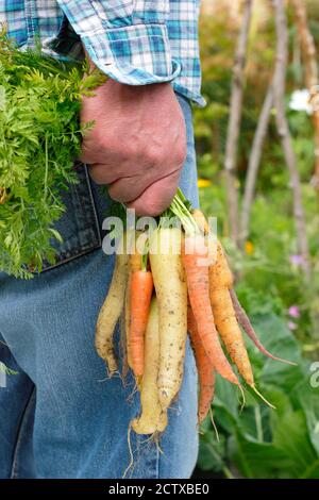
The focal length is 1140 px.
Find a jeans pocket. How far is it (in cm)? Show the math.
Pixel: (77, 221)
Edges: (68, 261), (86, 166)
Span in pixels = sqrt((86 - 68)^2 + (261 - 166)^2) = 97 px
Physical span: about 9.0 cm
Distance = focal length * physical span / span in pixels = 1140 * 9.0 / 97 = 105.8 cm
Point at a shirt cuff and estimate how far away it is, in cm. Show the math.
Pixel: (133, 53)
Edges: (82, 42), (179, 64)
Span in pixels = sqrt((179 - 82)^2 + (64 - 42)^2) = 99 px
Physical span: about 8.6 cm
Distance = focal length * physical span / span in pixels = 1140 * 8.6 / 99 = 99.0 cm
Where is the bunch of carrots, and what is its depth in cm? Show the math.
Pixel: (174, 312)
Edges: (164, 429), (179, 190)
Span in pixels = sqrt((179 - 164)^2 + (429 - 190)^2) = 239 px
Physical span: about 21.9 cm
Distance = focal length * physical span / span in pixels = 1140 * 21.9 / 239 = 104.5 cm
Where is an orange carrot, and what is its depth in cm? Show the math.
Pixel: (204, 303)
Edges: (188, 236), (233, 383)
Span in pixels = sqrt((233 - 188)^2 + (383 - 236)^2) = 154 px
Physical span: about 13.9 cm
Distance = focal length * physical span / span in pixels = 1140 * 13.9 / 154 = 102.9 cm
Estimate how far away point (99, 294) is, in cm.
111.5
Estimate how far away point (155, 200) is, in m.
1.002
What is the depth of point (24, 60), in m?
0.988
